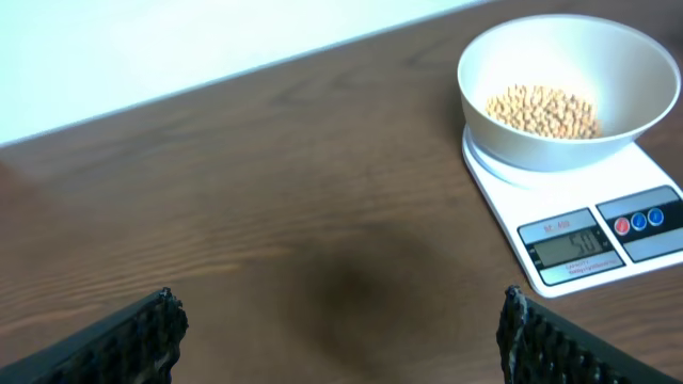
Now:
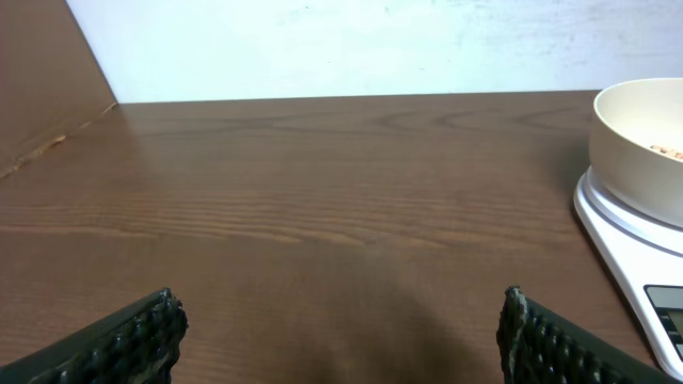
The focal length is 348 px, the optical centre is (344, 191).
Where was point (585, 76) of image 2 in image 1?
out of view
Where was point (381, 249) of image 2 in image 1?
[313, 250]
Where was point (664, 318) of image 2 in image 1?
[531, 251]
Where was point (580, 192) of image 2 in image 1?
[465, 143]
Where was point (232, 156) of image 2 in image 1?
[142, 187]
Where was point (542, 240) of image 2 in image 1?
[443, 198]
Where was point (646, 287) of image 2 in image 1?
[518, 229]
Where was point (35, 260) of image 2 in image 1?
out of view
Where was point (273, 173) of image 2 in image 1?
[191, 196]
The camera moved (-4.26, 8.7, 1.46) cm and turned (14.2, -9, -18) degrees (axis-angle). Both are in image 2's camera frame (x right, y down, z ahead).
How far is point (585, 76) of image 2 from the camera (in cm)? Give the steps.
Match in image 1: out of view, so can't triangulate
Depth ≈ 53.8 cm
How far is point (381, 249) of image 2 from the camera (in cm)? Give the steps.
Match in image 1: (313, 250)
Lens distortion: small
With the camera's turn undone = (313, 250) rotated by (-14.2, 9, 18) degrees = (335, 338)
Parallax in y = 338 - 249 = 89 px
Pixels from centre = 338 - 191 = 147 px
Depth = (focal length · move down - pixels from centre · move ahead) / parallax = (348 · 8.7 - 147 · 1.46) / 89 = (3027.6 - 214.62) / 89 = 2812.98 / 89 = 31.6 cm
